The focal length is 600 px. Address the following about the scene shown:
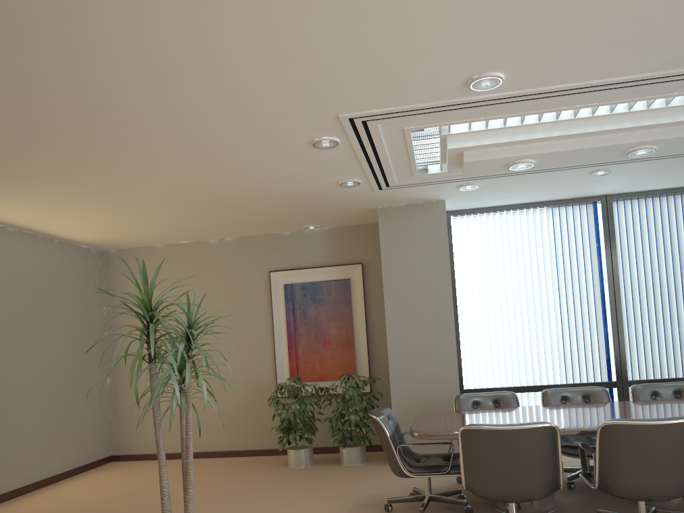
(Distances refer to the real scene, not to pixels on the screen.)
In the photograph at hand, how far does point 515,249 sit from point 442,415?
305cm

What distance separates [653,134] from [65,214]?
5673 mm

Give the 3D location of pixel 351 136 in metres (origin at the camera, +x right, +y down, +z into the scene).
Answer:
(0.07, -0.91, 4.69)

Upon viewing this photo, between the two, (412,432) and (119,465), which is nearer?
(412,432)

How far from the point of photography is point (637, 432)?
3592 mm

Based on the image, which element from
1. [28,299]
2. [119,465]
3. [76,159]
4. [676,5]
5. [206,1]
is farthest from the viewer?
[119,465]

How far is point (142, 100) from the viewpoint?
151 inches

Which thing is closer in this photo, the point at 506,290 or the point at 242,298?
the point at 506,290

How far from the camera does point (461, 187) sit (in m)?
6.44

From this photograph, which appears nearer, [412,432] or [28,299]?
[412,432]

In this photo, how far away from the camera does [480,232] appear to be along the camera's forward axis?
25.1 feet

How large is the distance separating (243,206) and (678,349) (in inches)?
213

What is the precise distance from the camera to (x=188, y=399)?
3335 mm

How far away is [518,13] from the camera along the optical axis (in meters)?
3.14

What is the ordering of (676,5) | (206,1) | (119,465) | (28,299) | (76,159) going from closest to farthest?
(206,1) → (676,5) → (76,159) → (28,299) → (119,465)

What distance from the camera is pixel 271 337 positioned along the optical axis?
8.12 m

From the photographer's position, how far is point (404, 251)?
23.1 feet

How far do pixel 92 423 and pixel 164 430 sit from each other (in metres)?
0.95

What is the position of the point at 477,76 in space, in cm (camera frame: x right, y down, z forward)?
(83, -110, 381)

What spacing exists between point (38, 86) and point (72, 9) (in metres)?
0.89

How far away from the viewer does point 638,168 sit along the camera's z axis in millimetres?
6253

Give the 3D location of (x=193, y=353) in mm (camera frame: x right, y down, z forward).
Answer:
(-2086, 1356, 8282)

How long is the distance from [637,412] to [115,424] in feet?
22.3
